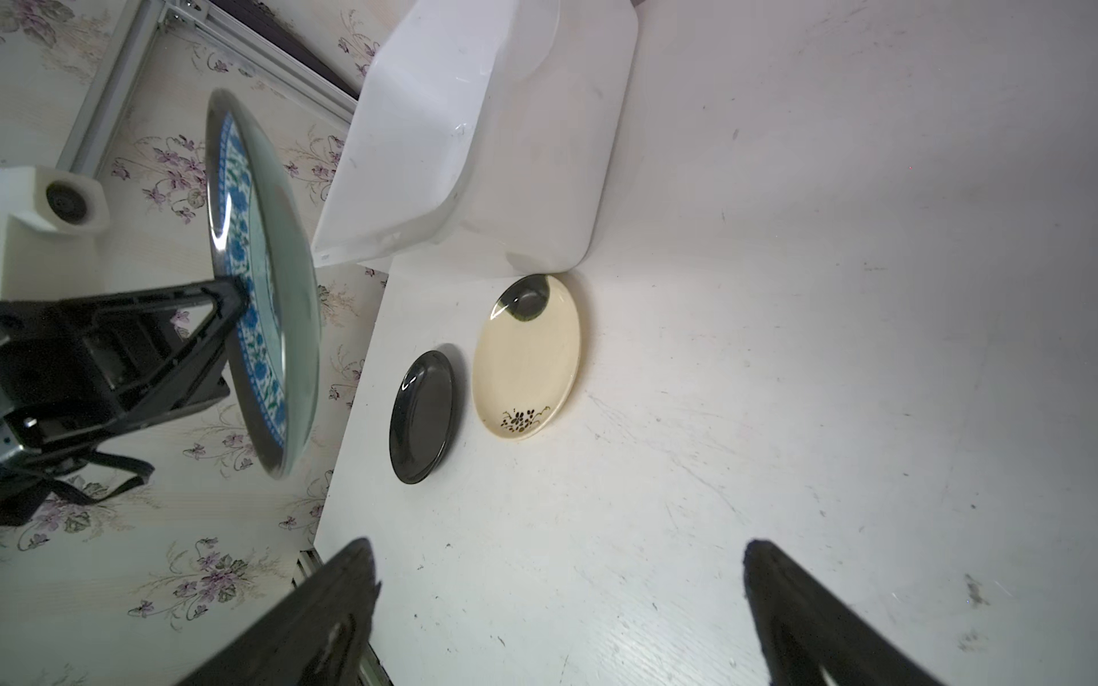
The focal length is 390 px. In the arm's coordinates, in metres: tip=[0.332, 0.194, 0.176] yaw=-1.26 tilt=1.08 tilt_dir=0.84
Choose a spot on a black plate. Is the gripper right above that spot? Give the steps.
Black plate: pixel (425, 408)
Where the gripper would land: (766, 529)
Error right in the picture ≈ -0.374 m
Error up in the picture ≈ 0.122 m
Picture right, in the arm's axes = (cos(yaw), sin(yaw)) = (cos(-1.26), sin(-1.26)) = (0.306, -0.952)
Picture up, in the arm's axes = (-sin(yaw), cos(yaw)) = (0.952, 0.306)
Move = error right × picture right + error up × picture up = -0.374 × (0.306, -0.952) + 0.122 × (0.952, 0.306) = (0.002, 0.393) m
Goal = tip + move = (0.332, 0.194) + (0.002, 0.393) = (0.334, 0.587) m
Length of the move = √(0.002² + 0.393²) = 0.393 m
Lined up (within 0.02 m)? 0.393 ≥ 0.02, so no
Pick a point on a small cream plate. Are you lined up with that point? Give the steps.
Small cream plate: pixel (528, 346)
Where the gripper would land: (766, 529)
Error right in the picture ≈ -0.188 m
Error up in the picture ≈ 0.151 m
Picture right, in the arm's axes = (cos(yaw), sin(yaw)) = (cos(-1.26), sin(-1.26)) = (0.306, -0.952)
Picture up, in the arm's axes = (-sin(yaw), cos(yaw)) = (0.952, 0.306)
Move = error right × picture right + error up × picture up = -0.188 × (0.306, -0.952) + 0.151 × (0.952, 0.306) = (0.086, 0.225) m
Goal = tip + move = (0.332, 0.194) + (0.086, 0.225) = (0.418, 0.419) m
Length of the move = √(0.086² + 0.225²) = 0.241 m
Lined up (within 0.02 m)? 0.241 ≥ 0.02, so no
